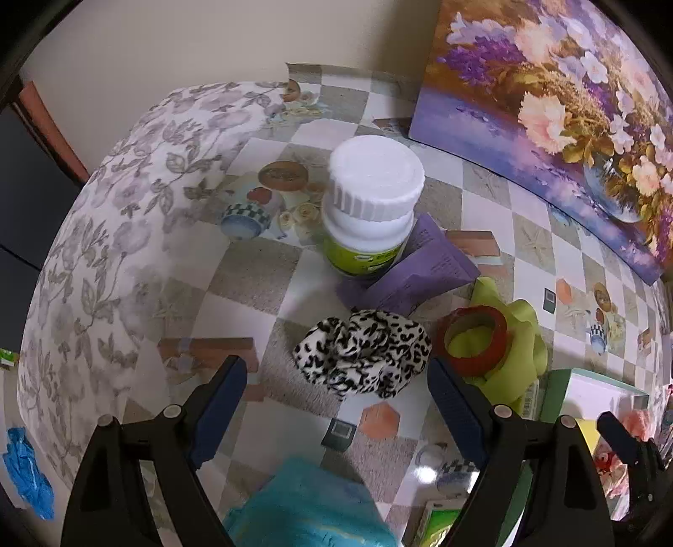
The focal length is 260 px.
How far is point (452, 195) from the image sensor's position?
238 mm

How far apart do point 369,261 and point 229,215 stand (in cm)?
14.8

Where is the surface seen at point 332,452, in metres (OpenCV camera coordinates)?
(-0.002, 0.122, 0.165)

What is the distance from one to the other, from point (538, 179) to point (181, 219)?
419 mm

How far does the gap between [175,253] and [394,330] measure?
20.7 cm

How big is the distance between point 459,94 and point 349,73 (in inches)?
5.61

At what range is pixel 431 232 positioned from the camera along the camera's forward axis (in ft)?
0.554

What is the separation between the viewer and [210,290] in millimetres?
202

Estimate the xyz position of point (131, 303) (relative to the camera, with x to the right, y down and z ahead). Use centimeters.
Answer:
(-20.1, 1.4, 19.6)

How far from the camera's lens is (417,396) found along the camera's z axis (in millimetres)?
179

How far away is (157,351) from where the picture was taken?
18.3 cm

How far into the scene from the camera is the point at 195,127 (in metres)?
0.276

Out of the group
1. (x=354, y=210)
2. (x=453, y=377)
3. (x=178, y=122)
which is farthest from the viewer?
(x=178, y=122)

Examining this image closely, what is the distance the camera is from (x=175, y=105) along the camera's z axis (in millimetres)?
306

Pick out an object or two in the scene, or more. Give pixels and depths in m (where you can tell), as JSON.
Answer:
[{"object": "black-and-white leopard-print fabric scrunchie", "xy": [364, 352], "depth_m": 0.150}, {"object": "red ring", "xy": [478, 339]}, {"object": "checked worktop", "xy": [269, 269], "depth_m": 0.209}]

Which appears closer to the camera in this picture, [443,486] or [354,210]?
[354,210]

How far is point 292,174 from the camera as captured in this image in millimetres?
241

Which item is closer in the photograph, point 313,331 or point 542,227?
point 313,331
